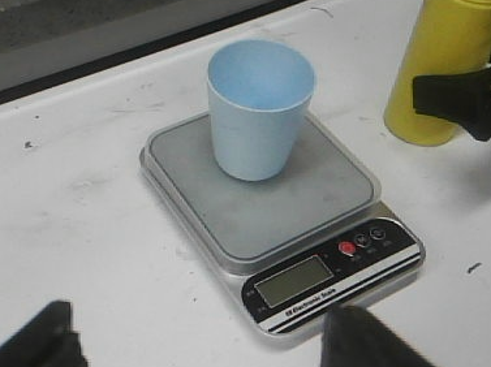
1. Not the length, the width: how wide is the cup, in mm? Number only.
63
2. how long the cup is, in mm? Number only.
100
